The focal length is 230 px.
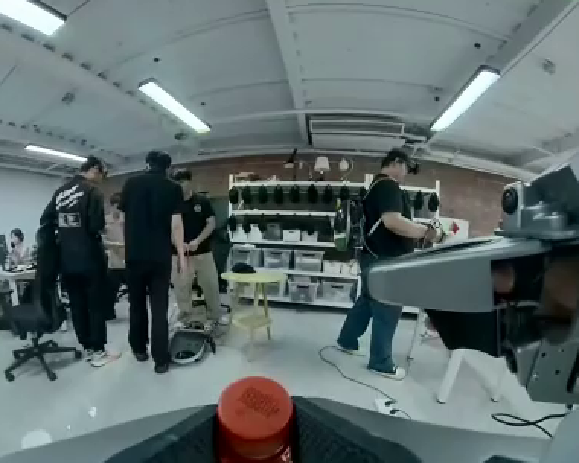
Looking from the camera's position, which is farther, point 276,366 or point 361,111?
point 361,111

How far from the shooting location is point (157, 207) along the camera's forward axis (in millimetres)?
1474

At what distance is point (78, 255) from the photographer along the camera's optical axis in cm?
130.9

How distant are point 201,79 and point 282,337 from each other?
3110 millimetres

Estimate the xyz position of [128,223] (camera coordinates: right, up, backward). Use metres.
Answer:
(-1.139, 0.106, -1.433)

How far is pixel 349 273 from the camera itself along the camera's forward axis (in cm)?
323.3

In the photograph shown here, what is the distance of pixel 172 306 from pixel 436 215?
4.048 metres

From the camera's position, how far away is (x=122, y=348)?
162.8 cm

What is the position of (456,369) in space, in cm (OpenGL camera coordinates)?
(125.4, -91.8, -130.4)

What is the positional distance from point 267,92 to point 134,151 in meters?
3.370

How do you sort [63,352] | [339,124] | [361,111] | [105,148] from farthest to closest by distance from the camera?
[105,148], [339,124], [361,111], [63,352]

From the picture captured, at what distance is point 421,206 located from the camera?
10.396 feet

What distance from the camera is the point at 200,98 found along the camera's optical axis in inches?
111.68

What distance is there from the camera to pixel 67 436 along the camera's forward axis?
1.854ft

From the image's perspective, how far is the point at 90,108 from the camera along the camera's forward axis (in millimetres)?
2511

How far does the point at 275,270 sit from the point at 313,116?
2.294 m

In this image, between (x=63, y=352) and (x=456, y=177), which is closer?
(x=63, y=352)

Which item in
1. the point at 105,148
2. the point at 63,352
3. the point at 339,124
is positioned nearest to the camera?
the point at 63,352

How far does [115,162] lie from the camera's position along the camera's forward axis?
4373 millimetres

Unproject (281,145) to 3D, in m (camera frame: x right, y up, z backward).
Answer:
(-0.125, 1.500, -4.013)

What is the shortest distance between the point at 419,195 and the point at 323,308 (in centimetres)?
215.7

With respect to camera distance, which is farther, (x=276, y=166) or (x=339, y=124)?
(x=276, y=166)

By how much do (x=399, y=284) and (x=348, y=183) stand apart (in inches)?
130.95
